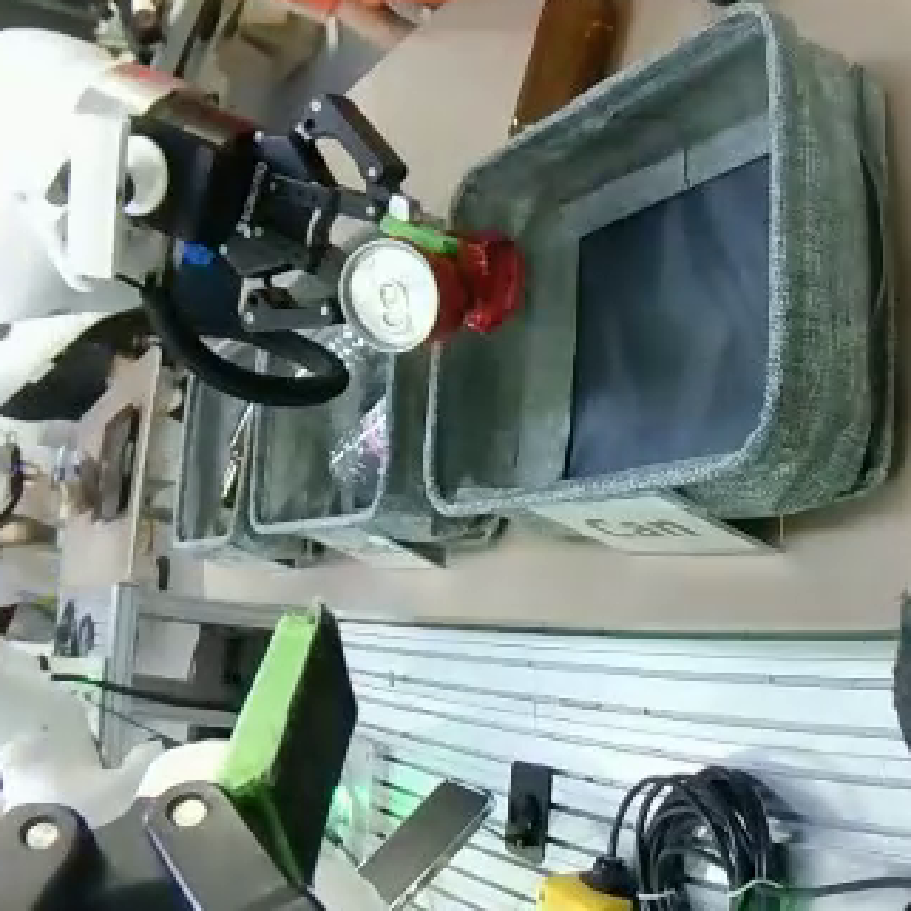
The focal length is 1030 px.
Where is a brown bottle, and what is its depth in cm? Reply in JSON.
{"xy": [577, 26], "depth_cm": 69.0}
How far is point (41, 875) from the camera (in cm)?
8.0
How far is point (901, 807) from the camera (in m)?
0.543
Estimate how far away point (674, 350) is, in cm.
57.5
